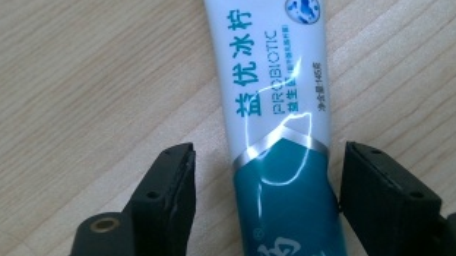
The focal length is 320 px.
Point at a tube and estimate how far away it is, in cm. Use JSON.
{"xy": [263, 6], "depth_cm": 11.0}
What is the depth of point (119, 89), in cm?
13.0
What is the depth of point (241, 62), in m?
0.11
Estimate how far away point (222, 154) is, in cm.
12.3
